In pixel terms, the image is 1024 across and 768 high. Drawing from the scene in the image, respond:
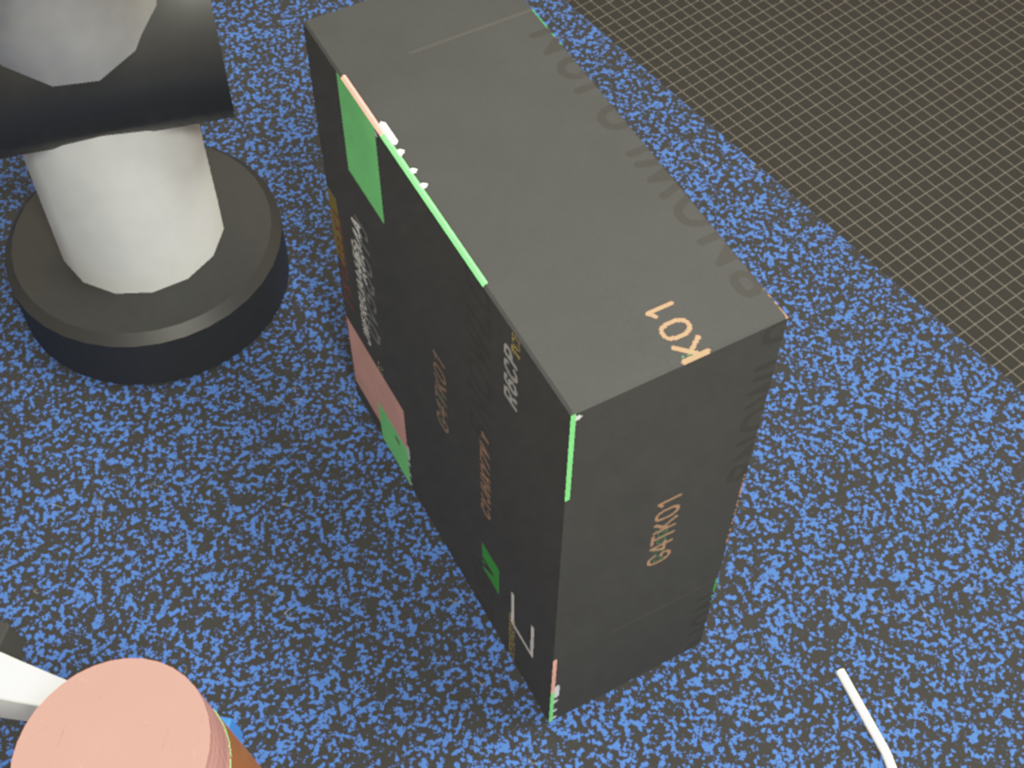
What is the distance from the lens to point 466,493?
48.7 centimetres

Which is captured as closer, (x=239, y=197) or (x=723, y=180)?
(x=239, y=197)

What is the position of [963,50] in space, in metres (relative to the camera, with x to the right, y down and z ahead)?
(0.680, -0.502, 2.105)

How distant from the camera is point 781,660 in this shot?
0.529 metres

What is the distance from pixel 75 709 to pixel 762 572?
0.300 m

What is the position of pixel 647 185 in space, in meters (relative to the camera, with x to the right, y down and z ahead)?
(0.038, -0.056, 0.394)

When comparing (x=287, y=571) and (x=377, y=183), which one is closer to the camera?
(x=377, y=183)

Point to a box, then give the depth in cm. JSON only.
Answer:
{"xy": [539, 332], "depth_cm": 36.3}

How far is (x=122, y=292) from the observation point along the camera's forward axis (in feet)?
1.920

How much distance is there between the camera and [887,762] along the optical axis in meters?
0.504

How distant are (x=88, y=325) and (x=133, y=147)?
89mm

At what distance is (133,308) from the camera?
0.581m

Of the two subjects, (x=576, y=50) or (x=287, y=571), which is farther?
(x=576, y=50)

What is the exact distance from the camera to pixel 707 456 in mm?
408

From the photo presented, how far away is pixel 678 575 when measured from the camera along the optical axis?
0.468 meters

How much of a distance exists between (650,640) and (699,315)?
0.174 meters

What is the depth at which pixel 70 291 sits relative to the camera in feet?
1.922

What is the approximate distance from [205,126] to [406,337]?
270 mm
